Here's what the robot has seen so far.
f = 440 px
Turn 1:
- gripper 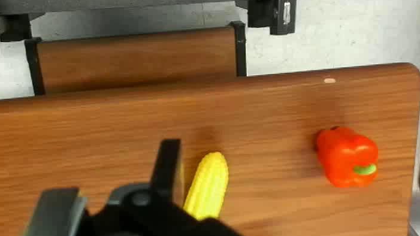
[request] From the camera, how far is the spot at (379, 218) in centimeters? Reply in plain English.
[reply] The spot at (379, 218) appears at a camera distance of 46.8 cm.
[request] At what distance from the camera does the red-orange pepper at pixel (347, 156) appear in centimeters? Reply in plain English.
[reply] Looking through the camera, the red-orange pepper at pixel (347, 156) is about 37.9 cm away.
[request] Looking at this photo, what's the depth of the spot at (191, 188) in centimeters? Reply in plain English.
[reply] Along the camera's viewing axis, the spot at (191, 188) is 41.2 cm out.
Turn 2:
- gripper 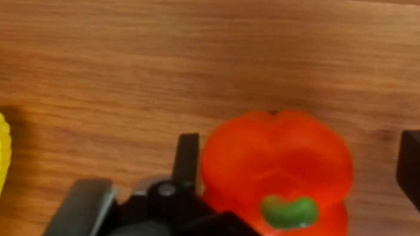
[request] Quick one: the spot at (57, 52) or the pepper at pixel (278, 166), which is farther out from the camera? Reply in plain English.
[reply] Between the spot at (57, 52) and the pepper at pixel (278, 166), the one that lies farther from the camera is the spot at (57, 52).
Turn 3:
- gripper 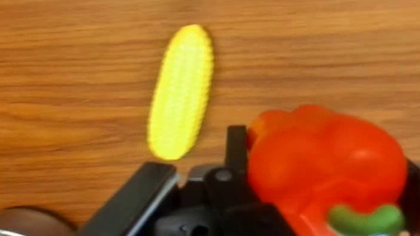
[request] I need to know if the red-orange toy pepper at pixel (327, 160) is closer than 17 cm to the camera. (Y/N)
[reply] Y
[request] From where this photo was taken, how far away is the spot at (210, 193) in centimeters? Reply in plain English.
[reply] The range from the camera to the spot at (210, 193) is 12.0 cm.
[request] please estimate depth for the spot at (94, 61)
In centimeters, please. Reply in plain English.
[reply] Along the camera's viewing axis, the spot at (94, 61) is 29.6 cm out.
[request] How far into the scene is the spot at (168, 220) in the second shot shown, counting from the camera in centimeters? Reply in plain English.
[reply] The spot at (168, 220) in the second shot shown lies at roughly 10.8 cm from the camera.
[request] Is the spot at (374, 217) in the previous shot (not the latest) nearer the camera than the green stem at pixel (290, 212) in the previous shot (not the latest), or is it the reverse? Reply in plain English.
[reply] Of the spot at (374, 217) in the previous shot (not the latest) and the green stem at pixel (290, 212) in the previous shot (not the latest), the camera is closer to the green stem at pixel (290, 212) in the previous shot (not the latest).
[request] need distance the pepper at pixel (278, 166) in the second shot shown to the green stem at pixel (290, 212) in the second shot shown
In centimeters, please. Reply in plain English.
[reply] The distance separating the pepper at pixel (278, 166) in the second shot shown and the green stem at pixel (290, 212) in the second shot shown is roughly 1.5 cm.
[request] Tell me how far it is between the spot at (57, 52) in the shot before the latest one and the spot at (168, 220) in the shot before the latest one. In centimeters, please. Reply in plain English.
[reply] The Euclidean distance from the spot at (57, 52) in the shot before the latest one to the spot at (168, 220) in the shot before the latest one measures 11.1 cm.
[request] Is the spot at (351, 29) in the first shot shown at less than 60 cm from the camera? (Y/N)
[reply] N
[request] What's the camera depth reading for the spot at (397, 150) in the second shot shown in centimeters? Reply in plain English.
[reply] The estimated depth of the spot at (397, 150) in the second shot shown from the camera is 18.1 cm.
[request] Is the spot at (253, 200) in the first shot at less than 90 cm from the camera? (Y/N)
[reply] Y
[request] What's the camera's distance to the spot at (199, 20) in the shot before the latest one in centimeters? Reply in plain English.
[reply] The z-distance from the camera to the spot at (199, 20) in the shot before the latest one is 17.9 cm.
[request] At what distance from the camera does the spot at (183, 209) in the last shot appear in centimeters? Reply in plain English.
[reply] The spot at (183, 209) in the last shot appears at a camera distance of 11.6 cm.
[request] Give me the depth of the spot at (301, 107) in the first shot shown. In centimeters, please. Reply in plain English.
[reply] From the lens, the spot at (301, 107) in the first shot shown is about 41.6 cm away.
